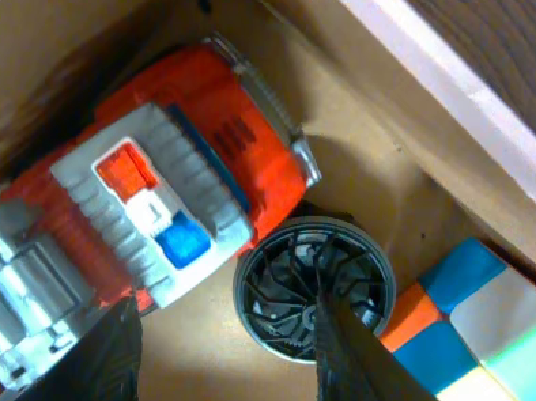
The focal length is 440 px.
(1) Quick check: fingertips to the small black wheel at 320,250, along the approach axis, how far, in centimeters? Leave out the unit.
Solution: 4.3
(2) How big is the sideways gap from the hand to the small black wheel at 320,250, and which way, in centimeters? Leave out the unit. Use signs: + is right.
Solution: 3.3
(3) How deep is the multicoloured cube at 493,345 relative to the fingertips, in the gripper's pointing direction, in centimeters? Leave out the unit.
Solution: 1.4
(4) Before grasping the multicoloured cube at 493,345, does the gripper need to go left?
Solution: no
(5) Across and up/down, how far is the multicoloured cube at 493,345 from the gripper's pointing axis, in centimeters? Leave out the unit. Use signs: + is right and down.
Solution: 7.4, 2.3
